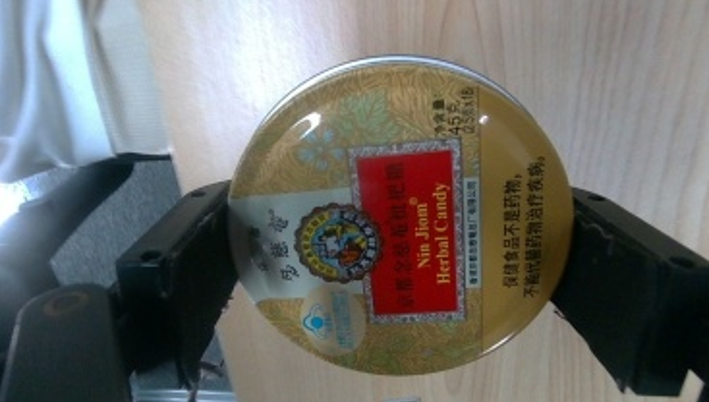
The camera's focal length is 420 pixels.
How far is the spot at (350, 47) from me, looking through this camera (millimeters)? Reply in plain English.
163 mm from the camera.
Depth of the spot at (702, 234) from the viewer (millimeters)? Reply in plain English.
About 183 mm.
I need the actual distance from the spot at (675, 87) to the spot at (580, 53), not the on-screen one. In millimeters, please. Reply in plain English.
About 39 mm, straight-line.
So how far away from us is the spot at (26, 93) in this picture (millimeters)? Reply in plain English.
About 217 mm.
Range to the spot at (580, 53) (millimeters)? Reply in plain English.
Close to 158 mm.
